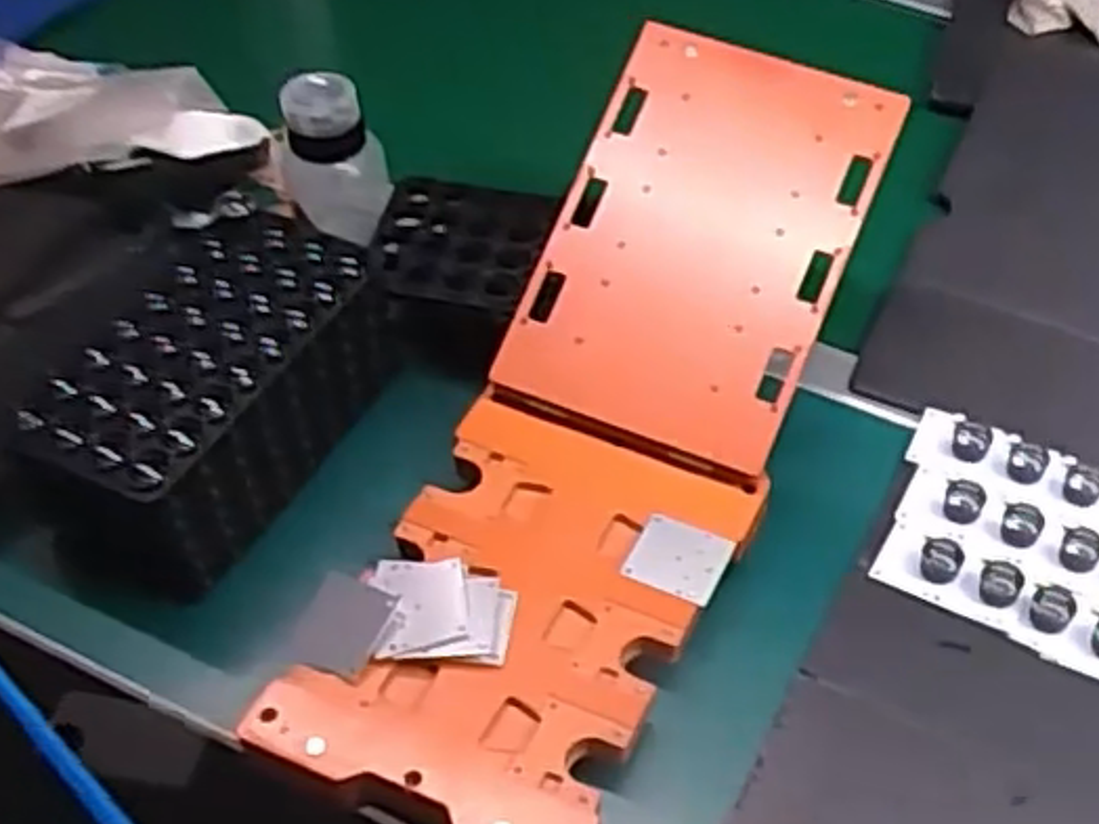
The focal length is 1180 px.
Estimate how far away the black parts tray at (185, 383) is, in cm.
63.3
